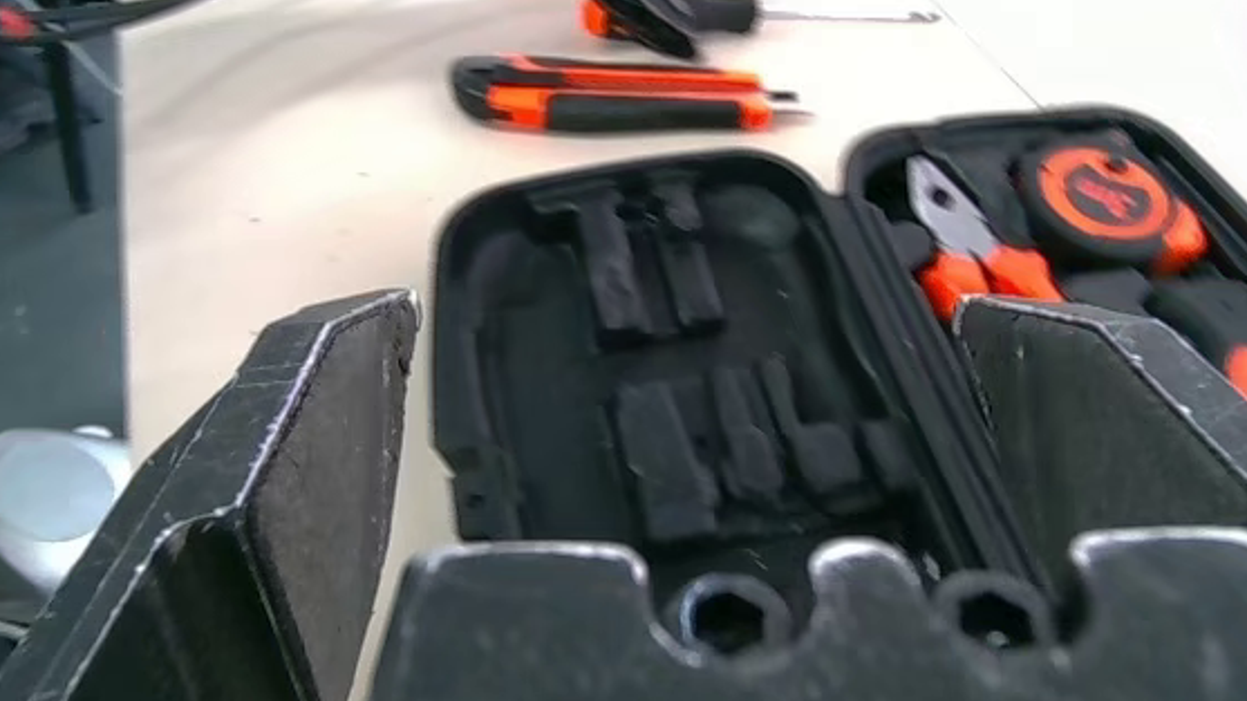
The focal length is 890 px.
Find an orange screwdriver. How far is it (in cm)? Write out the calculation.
Pixel: (511, 90)
Edges: (454, 88), (796, 109)
Size in pixels = √((796 − 454)² + (109 − 88)²) = 343 px
Physical size ≈ 14.8 cm
Distance = focal length × physical size / size in pixels = 890 × 14.8 / 343 = 38.4 cm
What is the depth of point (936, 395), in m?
0.27
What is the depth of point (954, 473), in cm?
25.2
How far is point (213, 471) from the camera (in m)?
0.06
